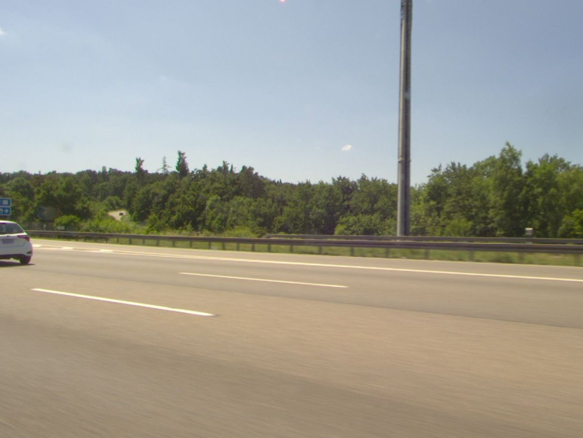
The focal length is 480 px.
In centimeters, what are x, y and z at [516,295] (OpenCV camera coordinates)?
(452, 147, 906)

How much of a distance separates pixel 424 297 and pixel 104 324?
546cm

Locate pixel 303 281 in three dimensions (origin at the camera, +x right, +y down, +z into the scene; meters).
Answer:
(0.33, 1.47, 11.87)

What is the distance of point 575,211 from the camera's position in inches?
1759

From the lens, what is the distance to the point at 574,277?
11902 mm

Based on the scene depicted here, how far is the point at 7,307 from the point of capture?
360 inches

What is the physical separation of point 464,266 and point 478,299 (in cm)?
721

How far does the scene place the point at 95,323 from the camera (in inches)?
295

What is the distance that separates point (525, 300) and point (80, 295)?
867cm

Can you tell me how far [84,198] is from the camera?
208ft

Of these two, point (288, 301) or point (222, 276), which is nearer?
point (288, 301)

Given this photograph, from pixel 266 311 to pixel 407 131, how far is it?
45.1 metres

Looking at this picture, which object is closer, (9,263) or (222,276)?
(222,276)

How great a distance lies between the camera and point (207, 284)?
11.4 metres

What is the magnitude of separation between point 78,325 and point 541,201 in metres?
48.1

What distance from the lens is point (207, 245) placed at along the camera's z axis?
102 ft

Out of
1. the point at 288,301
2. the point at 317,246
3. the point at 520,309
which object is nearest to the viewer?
the point at 520,309

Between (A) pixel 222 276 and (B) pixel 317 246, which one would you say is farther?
(B) pixel 317 246

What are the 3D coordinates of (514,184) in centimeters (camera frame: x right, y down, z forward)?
(2387, -358, 4836)

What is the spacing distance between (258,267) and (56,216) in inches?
2107

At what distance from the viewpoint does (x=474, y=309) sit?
7.65 m

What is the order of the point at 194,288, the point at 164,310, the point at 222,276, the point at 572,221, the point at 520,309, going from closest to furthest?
the point at 520,309, the point at 164,310, the point at 194,288, the point at 222,276, the point at 572,221

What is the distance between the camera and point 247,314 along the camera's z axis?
7.82m
